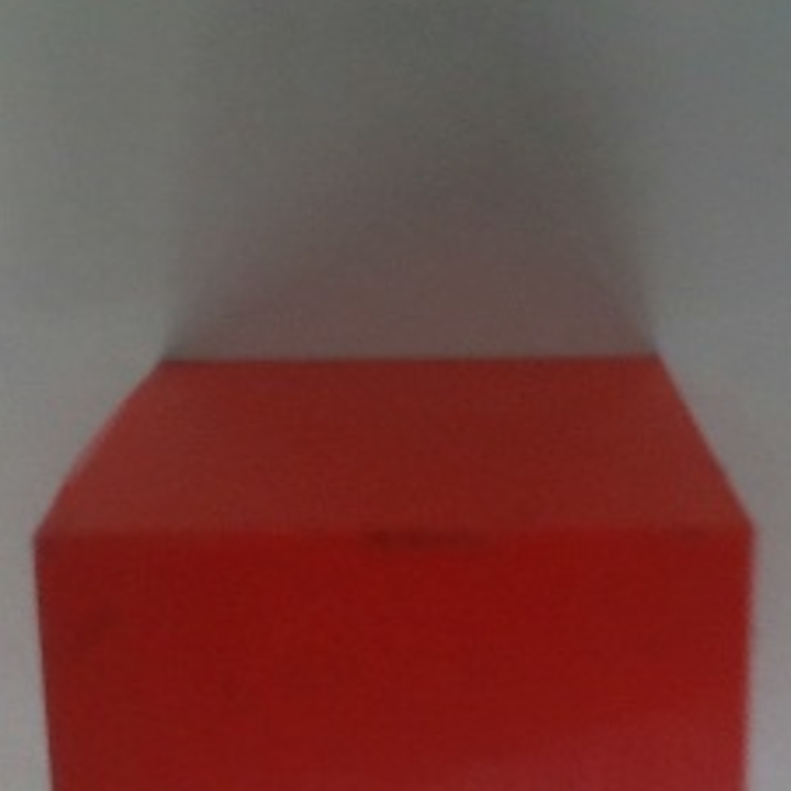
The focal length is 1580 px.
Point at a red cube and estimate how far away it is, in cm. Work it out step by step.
Position in the image: (397, 558)
Opposite edges: (47, 700), (743, 700)
Size in pixels = 743 − 47 = 696 px
Real size ≈ 5.1 cm
Distance = focal length × real size / size in pixels = 1580 × 5.1 / 696 = 11.6 cm
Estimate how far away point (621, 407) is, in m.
0.144
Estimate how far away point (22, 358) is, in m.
0.157
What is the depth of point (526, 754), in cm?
11.7
